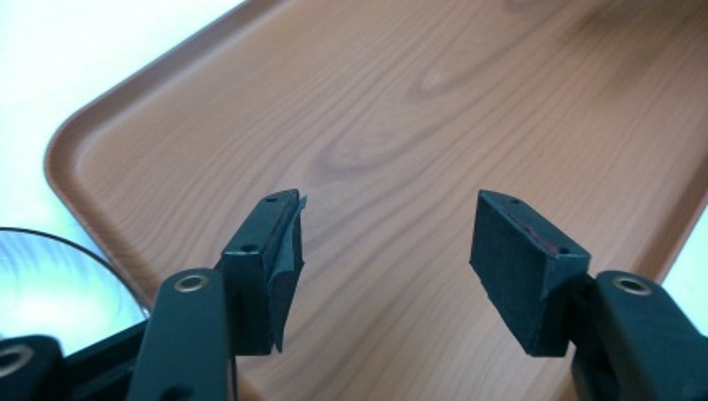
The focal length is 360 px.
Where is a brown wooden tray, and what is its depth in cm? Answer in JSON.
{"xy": [391, 104], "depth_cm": 20.5}
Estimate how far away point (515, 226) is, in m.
0.083
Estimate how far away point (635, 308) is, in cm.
6.1
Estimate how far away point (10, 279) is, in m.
0.154
